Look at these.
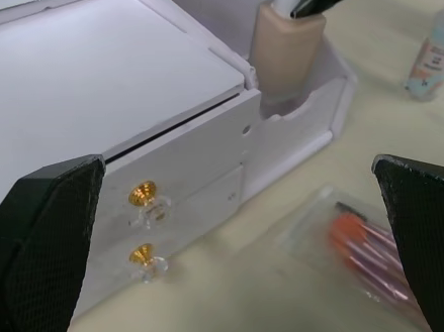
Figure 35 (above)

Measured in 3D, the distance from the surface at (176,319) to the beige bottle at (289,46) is 0.181 m.
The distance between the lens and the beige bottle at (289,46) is 0.255 m.
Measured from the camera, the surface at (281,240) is 0.278 m away.
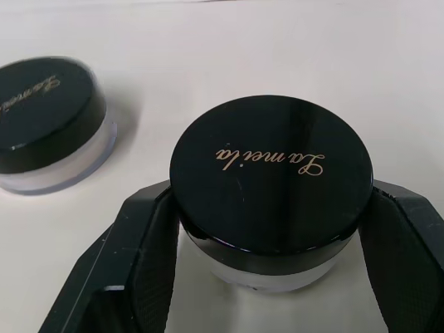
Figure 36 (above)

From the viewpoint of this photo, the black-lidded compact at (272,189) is 0.079 m away.
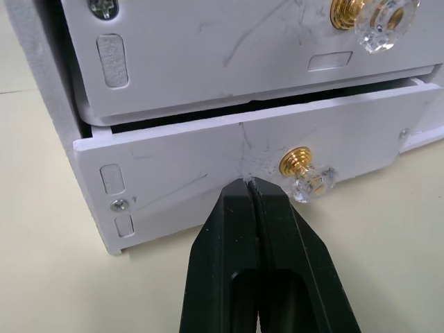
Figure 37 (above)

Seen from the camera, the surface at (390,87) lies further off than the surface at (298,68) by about 0.031 m.
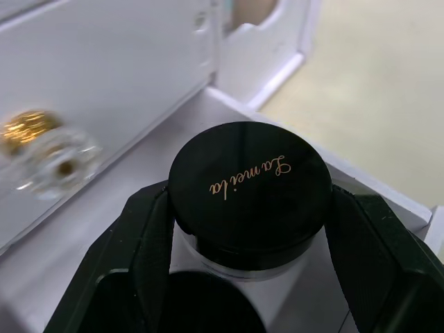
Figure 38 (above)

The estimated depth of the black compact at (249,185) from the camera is 0.080 m.
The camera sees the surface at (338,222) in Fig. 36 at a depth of 0.073 m.
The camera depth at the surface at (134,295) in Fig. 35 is 0.245 m.
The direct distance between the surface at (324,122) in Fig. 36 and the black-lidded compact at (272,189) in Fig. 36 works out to 0.028 m.
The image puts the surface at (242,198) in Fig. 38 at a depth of 0.078 m.
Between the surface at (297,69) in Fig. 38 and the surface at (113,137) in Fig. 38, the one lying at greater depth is the surface at (297,69) in Fig. 38.
